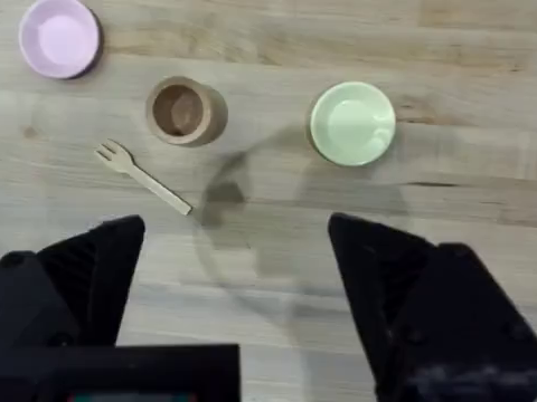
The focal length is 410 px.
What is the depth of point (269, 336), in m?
0.42
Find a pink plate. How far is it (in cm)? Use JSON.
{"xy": [62, 37], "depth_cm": 40.2}
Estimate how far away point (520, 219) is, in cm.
40.0
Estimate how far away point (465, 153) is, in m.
0.40
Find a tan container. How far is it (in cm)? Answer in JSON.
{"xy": [181, 111], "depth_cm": 39.6}
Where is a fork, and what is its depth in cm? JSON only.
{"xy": [141, 180], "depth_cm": 41.4}
